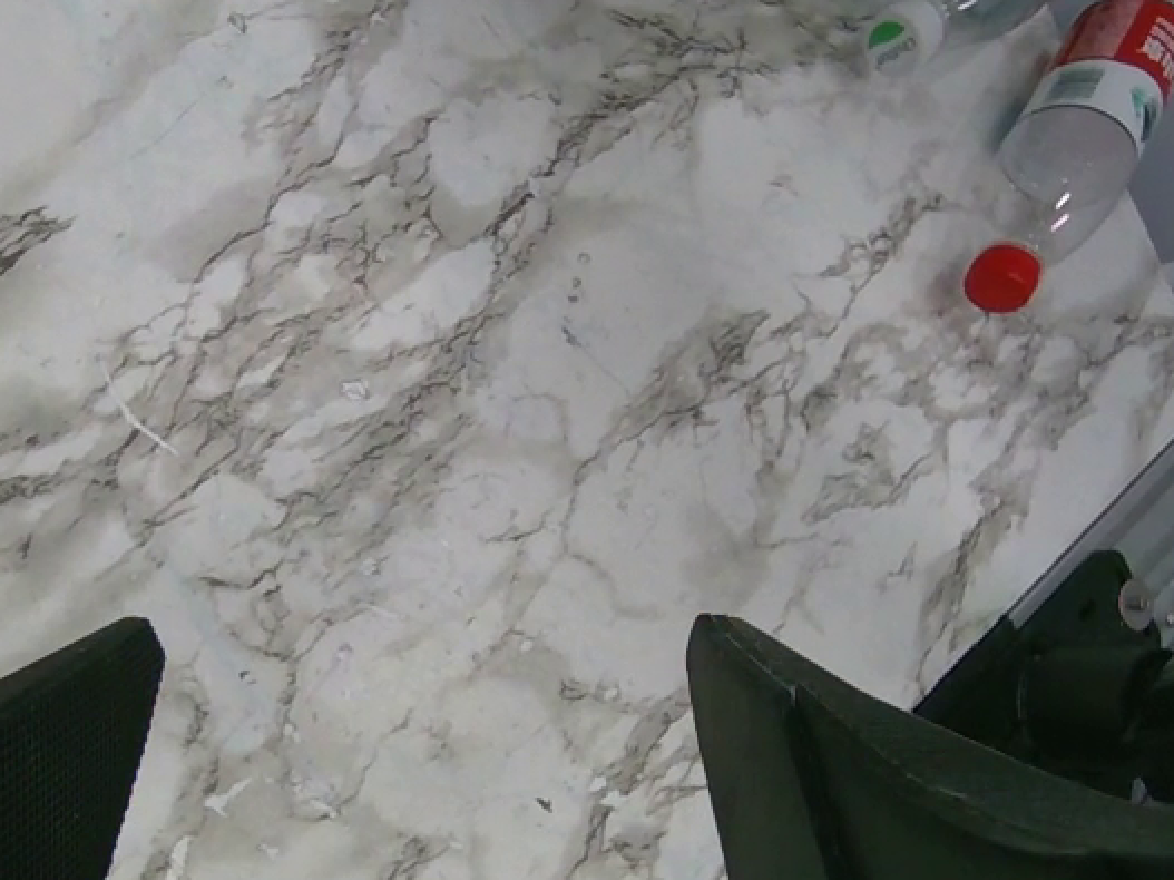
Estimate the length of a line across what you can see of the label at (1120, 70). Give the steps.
True size ≈ 5.8 cm
Edges: (1066, 44), (1170, 95)
Size in pixels = √((1170 − 1066)² + (95 − 44)²) = 116 px
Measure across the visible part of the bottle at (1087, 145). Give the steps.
True size ≈ 6.3 cm
Edges: (1026, 109), (1133, 173)
Size in pixels = √((1133 − 1026)² + (173 − 109)²) = 125 px
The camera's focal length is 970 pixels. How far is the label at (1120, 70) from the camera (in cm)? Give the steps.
Depth = focal length × true size / size in pixels = 970 × 5.8 / 116 = 48.5 cm
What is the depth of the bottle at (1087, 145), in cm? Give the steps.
Depth = focal length × true size / size in pixels = 970 × 6.3 / 125 = 48.9 cm
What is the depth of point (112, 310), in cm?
33.9
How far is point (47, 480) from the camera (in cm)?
32.7
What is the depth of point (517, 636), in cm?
39.5
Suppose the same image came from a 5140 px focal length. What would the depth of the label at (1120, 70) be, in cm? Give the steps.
Depth = focal length × true size / size in pixels = 5140 × 5.8 / 116 = 257.0 cm
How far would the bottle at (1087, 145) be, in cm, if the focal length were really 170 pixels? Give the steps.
Depth = focal length × true size / size in pixels = 170 × 6.3 / 125 = 8.6 cm
